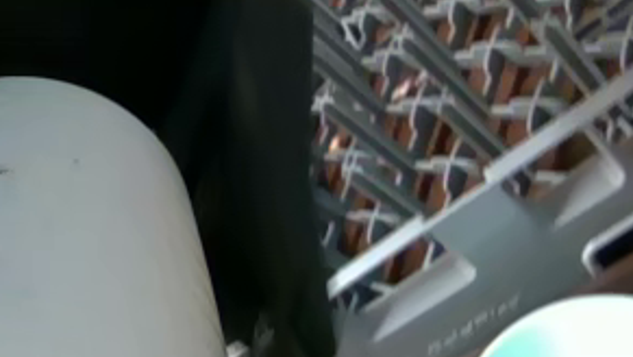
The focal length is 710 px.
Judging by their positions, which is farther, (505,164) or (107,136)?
(505,164)

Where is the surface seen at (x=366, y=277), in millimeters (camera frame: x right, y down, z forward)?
(20, 41, 308)

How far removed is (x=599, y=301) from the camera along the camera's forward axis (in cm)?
28.8

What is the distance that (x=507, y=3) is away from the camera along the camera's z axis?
0.427 m

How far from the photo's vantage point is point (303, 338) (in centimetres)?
10.8

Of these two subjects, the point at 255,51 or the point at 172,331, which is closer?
the point at 172,331

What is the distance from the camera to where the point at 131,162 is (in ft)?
0.330

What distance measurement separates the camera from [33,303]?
6.5cm

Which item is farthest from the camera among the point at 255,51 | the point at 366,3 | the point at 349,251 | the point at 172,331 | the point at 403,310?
the point at 366,3

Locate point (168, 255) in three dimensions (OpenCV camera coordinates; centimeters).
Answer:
(-1.9, 1.0, 8.8)

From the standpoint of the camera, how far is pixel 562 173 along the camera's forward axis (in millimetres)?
295

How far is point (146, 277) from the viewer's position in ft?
0.263

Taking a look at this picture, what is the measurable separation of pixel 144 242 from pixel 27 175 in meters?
0.017

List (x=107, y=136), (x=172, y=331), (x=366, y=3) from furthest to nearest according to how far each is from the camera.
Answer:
(x=366, y=3), (x=107, y=136), (x=172, y=331)

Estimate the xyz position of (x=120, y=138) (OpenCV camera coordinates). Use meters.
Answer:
(-0.030, -0.006, 0.104)

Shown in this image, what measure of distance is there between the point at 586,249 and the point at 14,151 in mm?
277

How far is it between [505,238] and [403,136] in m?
0.154

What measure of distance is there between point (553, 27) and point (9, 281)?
0.364 metres

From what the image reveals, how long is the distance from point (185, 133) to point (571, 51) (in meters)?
0.292

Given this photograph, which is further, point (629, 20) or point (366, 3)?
point (366, 3)

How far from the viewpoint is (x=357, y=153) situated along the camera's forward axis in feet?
1.421

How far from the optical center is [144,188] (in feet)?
0.321

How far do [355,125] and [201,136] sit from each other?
0.904 ft
